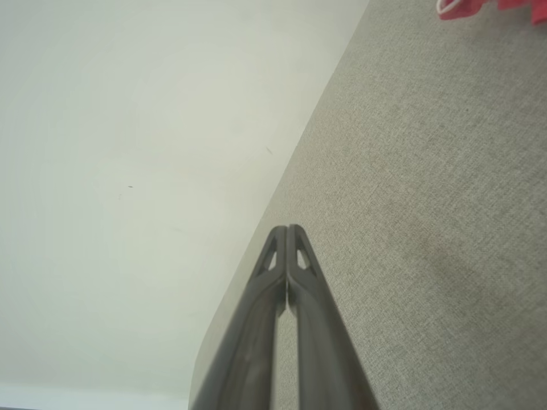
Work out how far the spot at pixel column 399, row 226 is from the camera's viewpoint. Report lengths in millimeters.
Around 184 mm
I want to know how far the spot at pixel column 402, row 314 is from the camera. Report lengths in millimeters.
Around 157 mm
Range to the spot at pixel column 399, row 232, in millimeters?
Around 182 mm
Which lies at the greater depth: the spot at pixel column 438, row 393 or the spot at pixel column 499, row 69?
The spot at pixel column 499, row 69
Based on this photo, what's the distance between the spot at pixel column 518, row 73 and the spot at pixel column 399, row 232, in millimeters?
Around 109 mm
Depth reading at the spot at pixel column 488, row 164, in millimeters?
Around 141 mm
